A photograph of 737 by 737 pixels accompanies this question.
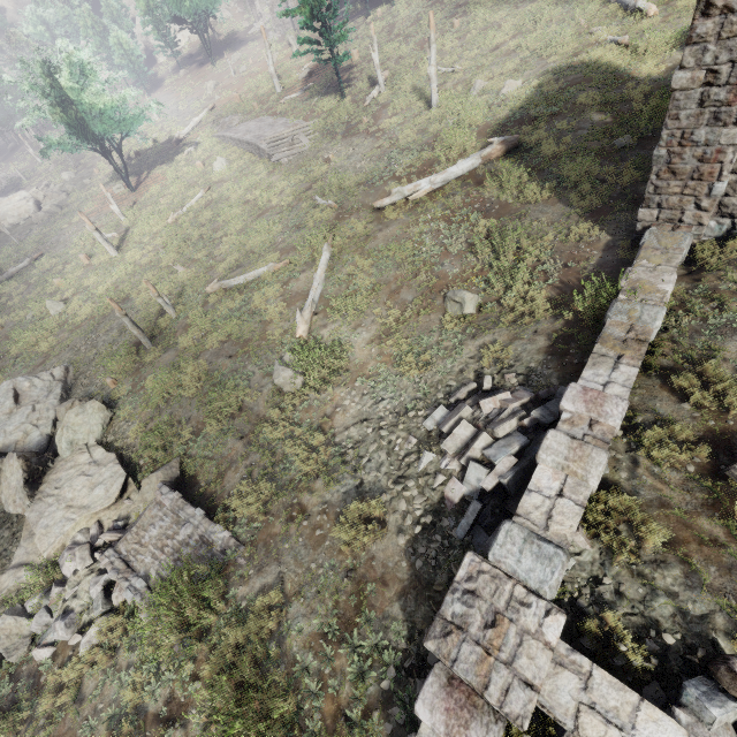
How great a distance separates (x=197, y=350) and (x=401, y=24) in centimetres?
3311

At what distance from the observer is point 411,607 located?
587 centimetres

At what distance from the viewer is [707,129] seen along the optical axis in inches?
274

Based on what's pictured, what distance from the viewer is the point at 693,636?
14.6 ft

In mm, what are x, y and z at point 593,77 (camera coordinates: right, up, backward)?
(8448, 10911, -13828)

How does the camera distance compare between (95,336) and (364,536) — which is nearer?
(364,536)

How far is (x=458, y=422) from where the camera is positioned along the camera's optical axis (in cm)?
746

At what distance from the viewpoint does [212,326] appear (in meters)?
14.0

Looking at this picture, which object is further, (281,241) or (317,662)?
(281,241)

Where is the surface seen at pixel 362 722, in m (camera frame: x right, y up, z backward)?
(-0.09, -4.98, -5.18)

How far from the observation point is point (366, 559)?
21.7ft

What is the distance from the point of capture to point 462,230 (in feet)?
39.1

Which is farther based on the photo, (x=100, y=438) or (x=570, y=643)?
(x=100, y=438)

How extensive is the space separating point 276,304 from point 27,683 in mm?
11019

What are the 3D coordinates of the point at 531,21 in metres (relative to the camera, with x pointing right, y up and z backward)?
(8.86, 18.87, -20.03)

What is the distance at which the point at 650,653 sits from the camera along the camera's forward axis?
447 centimetres

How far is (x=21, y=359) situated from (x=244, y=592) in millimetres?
20602

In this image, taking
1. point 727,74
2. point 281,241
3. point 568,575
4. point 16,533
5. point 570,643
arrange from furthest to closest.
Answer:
point 281,241 > point 16,533 > point 727,74 > point 568,575 > point 570,643

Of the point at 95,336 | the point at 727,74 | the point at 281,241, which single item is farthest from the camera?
the point at 95,336

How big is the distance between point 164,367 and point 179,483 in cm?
526

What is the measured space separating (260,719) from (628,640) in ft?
17.2

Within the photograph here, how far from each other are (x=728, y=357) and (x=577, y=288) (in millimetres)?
3434

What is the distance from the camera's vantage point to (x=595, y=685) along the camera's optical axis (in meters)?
4.02
